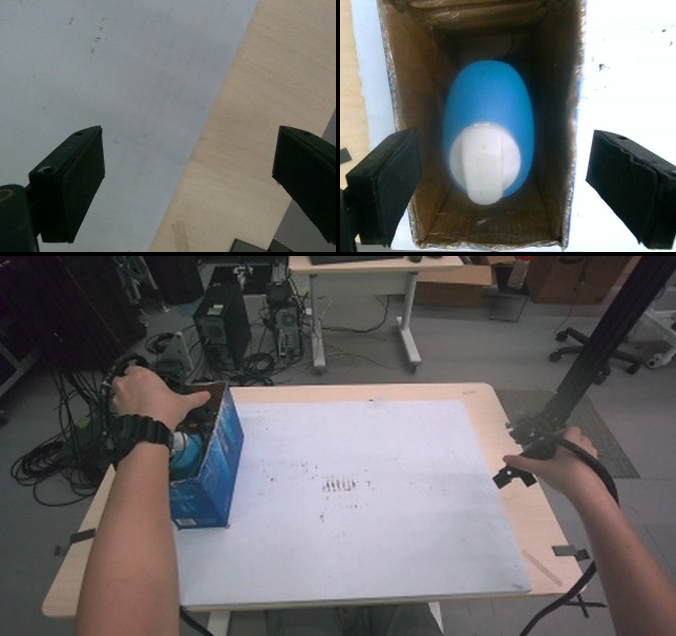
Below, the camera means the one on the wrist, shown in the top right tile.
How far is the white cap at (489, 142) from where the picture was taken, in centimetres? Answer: Along the camera's viewing axis, the white cap at (489, 142) is 9.8 cm out.
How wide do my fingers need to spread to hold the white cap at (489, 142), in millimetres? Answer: The width across the white cap at (489, 142) works out to 32 mm.
